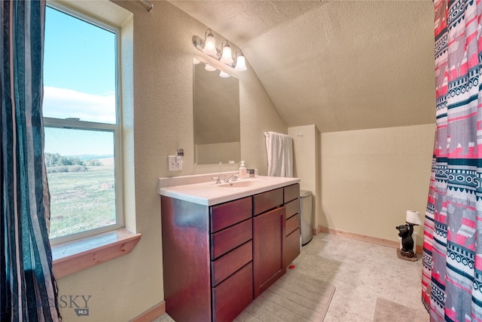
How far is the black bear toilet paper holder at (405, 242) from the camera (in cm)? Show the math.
Endpoints: (407, 223), (408, 257)
Physical size: about 37.1 cm
Apparent size = sqrt((408 - 407)^2 + (257 - 223)^2) = 34 px
Focal length: about 200 px
Depth = focal length * physical size / apparent size = 200 * 37.1 / 34 = 218.2 cm
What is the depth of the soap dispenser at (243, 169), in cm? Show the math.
Endpoints: (242, 160), (243, 178)
Physical size: about 18.2 cm
Apparent size = sqrt((243 - 242)^2 + (178 - 160)^2) = 18 px
Depth = focal length * physical size / apparent size = 200 * 18.2 / 18 = 202.2 cm
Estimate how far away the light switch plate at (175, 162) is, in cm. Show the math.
Endpoints: (175, 155), (175, 171)
Physical size: about 12.0 cm
Apparent size = 171 - 155 = 16 px
Depth = focal length * physical size / apparent size = 200 * 12.0 / 16 = 150.0 cm
